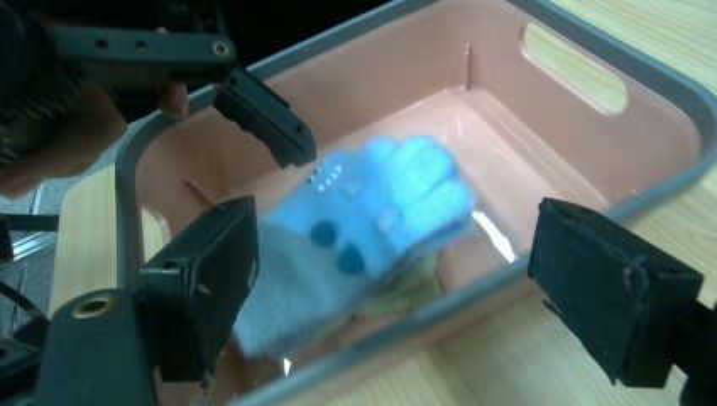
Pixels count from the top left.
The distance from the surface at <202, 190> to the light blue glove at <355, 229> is 6 inches.
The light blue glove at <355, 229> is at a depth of 7 inches.
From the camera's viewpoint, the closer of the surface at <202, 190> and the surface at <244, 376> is the surface at <244, 376>.
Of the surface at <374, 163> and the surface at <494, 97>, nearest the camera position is the surface at <374, 163>.
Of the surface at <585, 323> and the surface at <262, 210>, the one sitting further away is the surface at <262, 210>.
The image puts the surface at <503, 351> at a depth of 8 inches.
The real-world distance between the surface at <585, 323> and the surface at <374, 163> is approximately 5 inches.
